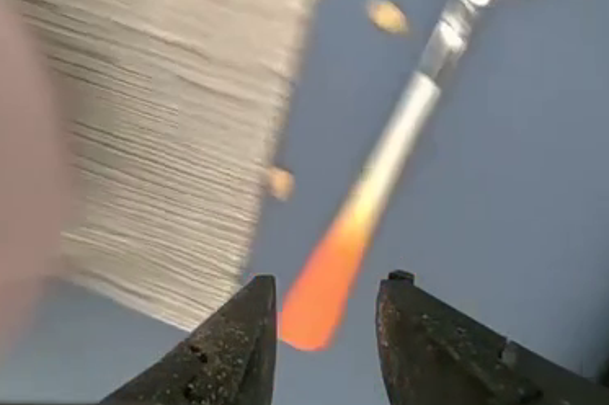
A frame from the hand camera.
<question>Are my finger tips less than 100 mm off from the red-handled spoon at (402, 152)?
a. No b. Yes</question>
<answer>b</answer>
